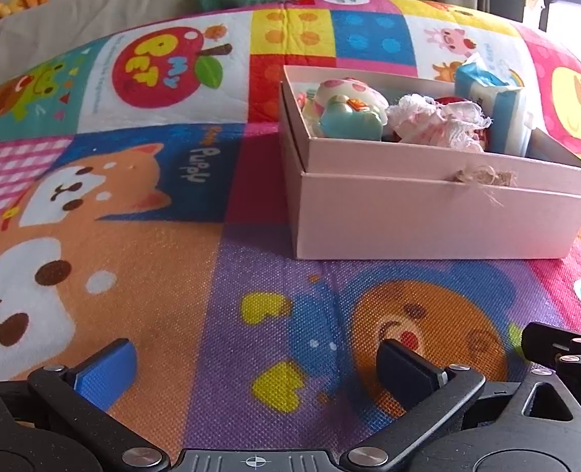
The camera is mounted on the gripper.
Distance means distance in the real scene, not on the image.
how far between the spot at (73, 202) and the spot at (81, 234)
distance from the spot at (73, 202) to the spot at (81, 234) is roughly 2.0 in
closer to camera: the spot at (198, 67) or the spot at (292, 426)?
Of the spot at (198, 67) and the spot at (292, 426), the one in front from the camera's view is the spot at (292, 426).
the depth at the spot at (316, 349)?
The depth of the spot at (316, 349) is 6.2 in.
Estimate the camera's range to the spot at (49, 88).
The camera sees the spot at (49, 88) at a depth of 15.4 in.
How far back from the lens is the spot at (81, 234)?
The z-distance from the camera to the spot at (81, 234) is 8.4 in.
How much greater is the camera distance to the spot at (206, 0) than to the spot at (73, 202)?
The distance from the camera to the spot at (206, 0) exceeds that to the spot at (73, 202) by 23.7 in.
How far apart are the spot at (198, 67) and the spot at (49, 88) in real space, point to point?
The direct distance between the spot at (198, 67) and the spot at (49, 88) works out to 7.8 in.
